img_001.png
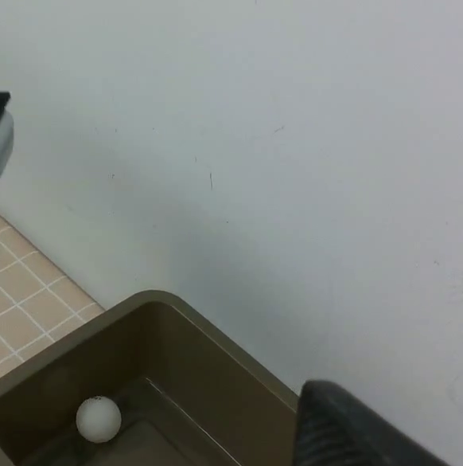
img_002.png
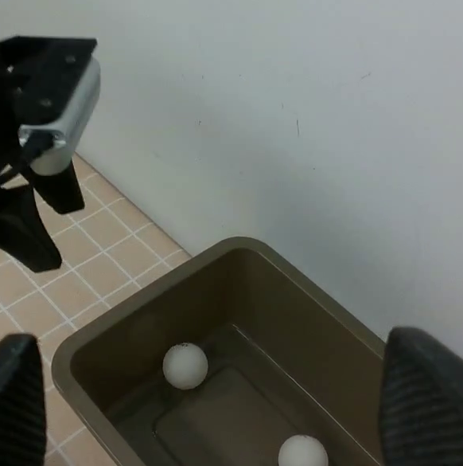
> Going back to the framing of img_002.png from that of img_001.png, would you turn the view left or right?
Left
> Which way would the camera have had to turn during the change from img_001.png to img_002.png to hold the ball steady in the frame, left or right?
Right
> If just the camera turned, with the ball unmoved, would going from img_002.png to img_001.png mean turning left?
No
